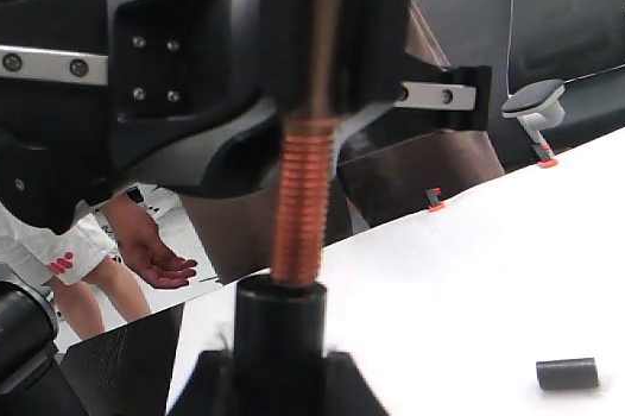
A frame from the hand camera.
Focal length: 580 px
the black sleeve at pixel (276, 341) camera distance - 0.104 meters.
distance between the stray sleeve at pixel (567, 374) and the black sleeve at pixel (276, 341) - 0.317 meters.
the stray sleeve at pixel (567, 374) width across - 0.019 meters.
